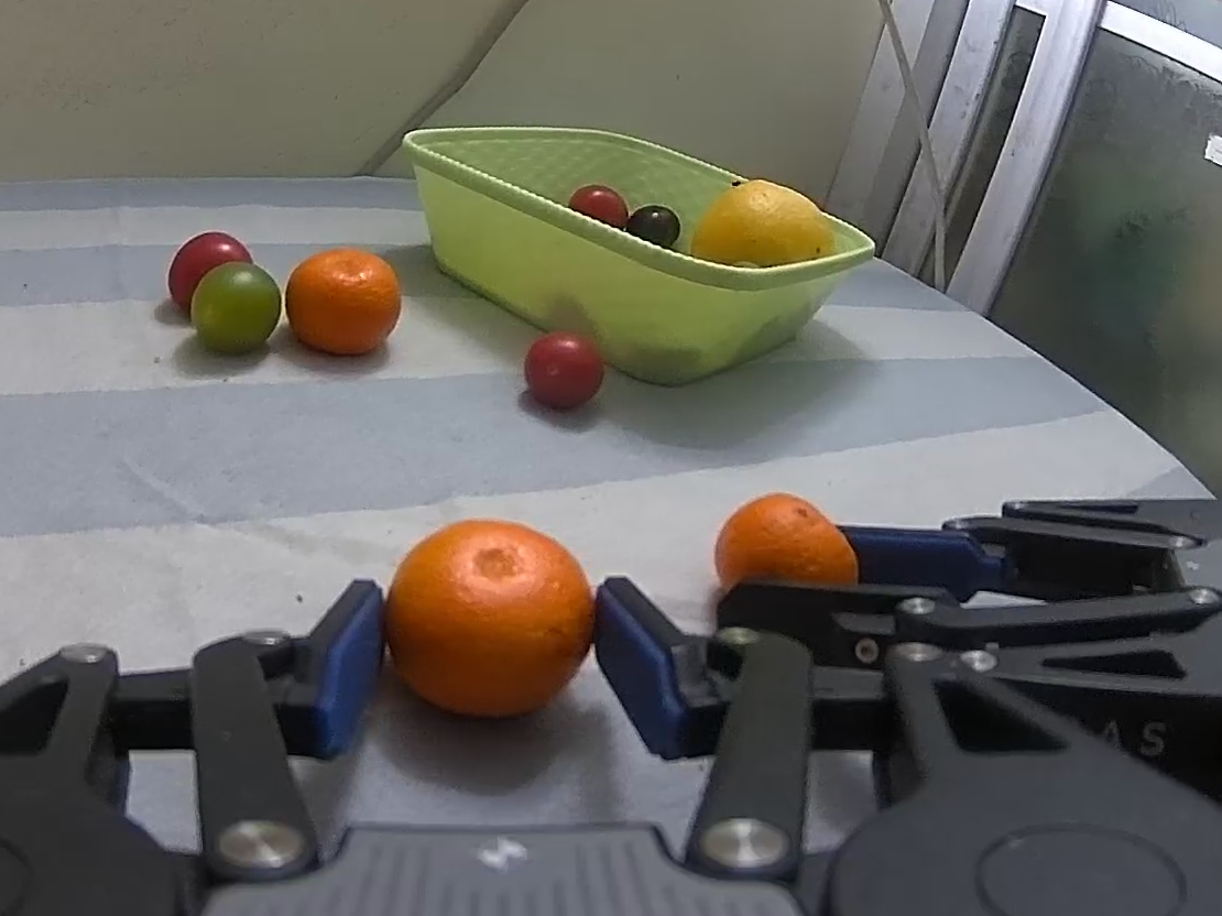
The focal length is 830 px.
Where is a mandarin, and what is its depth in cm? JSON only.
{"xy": [491, 615], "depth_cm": 13.5}
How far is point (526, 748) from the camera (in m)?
0.157
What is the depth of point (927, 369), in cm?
38.1
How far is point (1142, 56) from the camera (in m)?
0.425
